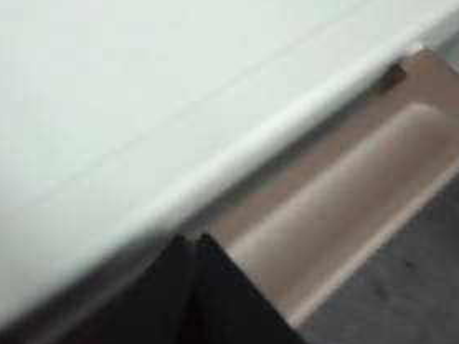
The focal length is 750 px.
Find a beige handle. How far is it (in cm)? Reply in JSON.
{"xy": [364, 182], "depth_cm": 15.2}
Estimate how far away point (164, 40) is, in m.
0.143
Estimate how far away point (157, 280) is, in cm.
10.4
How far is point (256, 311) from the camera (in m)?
0.092
